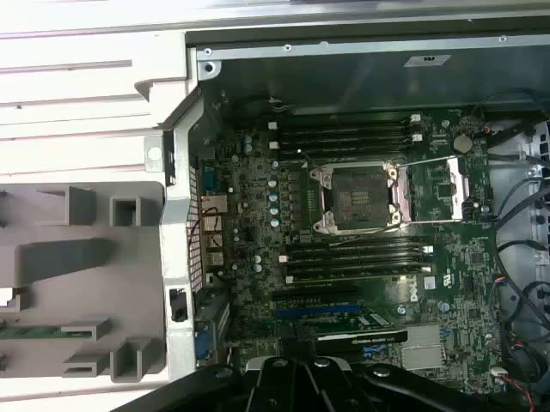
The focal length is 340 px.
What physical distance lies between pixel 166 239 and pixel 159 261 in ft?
0.582

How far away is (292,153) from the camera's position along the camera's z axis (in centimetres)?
36.0

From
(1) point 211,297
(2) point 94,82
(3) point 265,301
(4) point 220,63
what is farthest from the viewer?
(2) point 94,82

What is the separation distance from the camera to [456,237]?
0.362 m

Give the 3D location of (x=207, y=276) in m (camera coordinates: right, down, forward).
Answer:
(-0.063, 0.063, 0.327)

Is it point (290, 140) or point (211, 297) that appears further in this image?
point (290, 140)

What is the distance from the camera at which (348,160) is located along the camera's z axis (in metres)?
0.361

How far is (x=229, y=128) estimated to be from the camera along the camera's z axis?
0.361 meters

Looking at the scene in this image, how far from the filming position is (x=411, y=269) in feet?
1.157

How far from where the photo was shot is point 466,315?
1.176ft

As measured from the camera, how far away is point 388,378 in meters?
0.104

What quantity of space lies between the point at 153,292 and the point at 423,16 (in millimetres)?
438

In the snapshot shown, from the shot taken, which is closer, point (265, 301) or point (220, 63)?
point (220, 63)

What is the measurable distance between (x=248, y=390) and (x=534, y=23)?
10.68 inches

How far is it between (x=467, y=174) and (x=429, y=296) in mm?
137

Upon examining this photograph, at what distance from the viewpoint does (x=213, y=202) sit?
328 millimetres

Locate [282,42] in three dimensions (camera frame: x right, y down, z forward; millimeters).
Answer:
(5, -106, 212)

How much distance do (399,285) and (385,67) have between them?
8.65 inches

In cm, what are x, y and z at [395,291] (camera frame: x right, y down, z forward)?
(12.9, 8.5, 35.8)

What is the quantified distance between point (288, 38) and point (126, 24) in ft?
0.872

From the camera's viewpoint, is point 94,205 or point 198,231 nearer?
point 198,231

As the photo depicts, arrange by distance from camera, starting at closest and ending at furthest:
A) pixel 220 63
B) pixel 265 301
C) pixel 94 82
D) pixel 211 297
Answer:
pixel 220 63 < pixel 211 297 < pixel 265 301 < pixel 94 82

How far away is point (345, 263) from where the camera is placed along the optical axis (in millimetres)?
356
